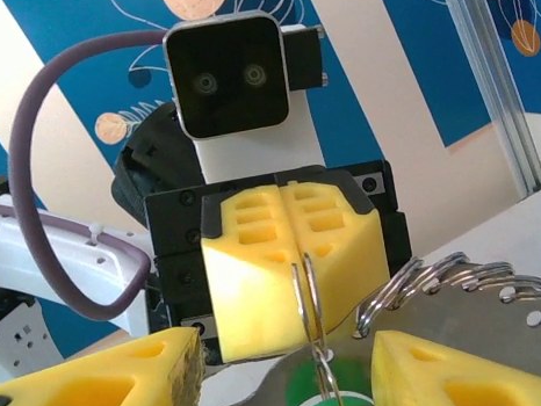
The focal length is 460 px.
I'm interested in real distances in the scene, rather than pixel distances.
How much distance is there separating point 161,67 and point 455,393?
2.336 ft

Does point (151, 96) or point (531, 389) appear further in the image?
point (151, 96)

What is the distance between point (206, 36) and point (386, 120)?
2.176 feet

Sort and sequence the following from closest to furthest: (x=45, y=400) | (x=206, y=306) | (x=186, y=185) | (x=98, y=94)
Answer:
(x=45, y=400), (x=206, y=306), (x=186, y=185), (x=98, y=94)

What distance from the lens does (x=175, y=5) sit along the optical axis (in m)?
0.690

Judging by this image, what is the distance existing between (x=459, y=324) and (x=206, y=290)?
94mm

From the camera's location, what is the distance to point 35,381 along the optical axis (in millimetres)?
70

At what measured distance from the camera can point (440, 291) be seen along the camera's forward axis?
4.80 inches

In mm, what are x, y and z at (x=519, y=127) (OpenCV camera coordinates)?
(443, -135, 793)

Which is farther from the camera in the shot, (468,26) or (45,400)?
(468,26)

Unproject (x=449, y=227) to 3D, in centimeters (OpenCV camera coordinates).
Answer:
(33.7, 4.7, 85.1)

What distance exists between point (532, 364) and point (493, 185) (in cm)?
80.3

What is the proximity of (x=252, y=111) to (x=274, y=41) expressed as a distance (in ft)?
0.090

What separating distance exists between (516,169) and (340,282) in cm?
85.2

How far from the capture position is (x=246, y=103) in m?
0.173

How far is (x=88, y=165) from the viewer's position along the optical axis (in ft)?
2.406

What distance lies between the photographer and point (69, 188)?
0.739 metres

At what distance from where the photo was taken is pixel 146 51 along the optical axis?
0.701 metres

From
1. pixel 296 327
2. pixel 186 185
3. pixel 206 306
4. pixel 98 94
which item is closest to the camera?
pixel 296 327

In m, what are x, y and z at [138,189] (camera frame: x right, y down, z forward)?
(-0.072, -0.007, 0.251)

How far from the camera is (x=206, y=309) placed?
180 millimetres

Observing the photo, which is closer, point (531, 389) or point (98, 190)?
point (531, 389)

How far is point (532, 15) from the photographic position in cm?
63.9
